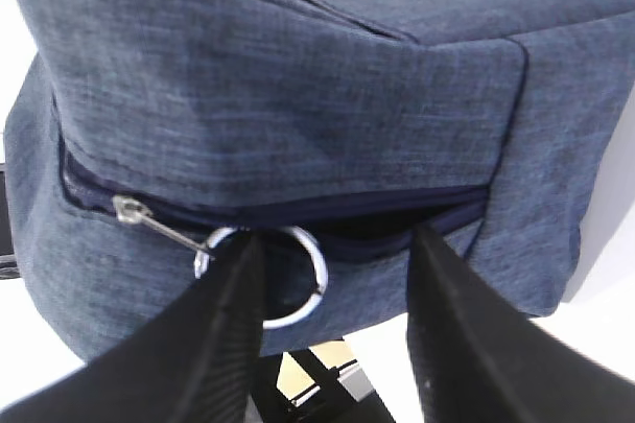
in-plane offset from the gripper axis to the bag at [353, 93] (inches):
right 0.2; up 1.5
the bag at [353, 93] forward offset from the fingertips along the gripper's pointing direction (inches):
0.5
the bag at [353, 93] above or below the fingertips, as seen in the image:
above
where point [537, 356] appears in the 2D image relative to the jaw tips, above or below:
below
